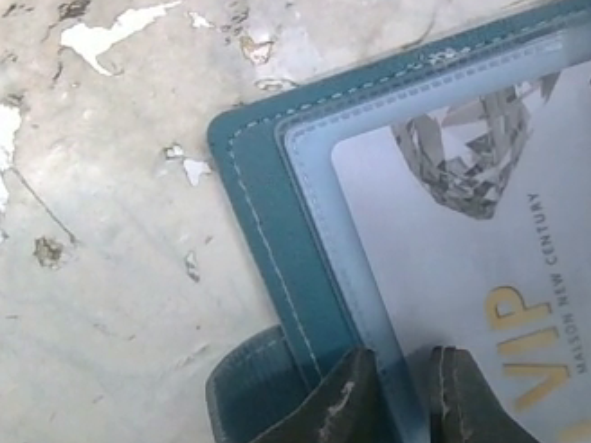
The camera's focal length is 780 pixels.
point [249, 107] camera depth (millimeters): 146
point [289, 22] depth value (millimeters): 144
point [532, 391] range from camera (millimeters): 149
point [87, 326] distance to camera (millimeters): 156
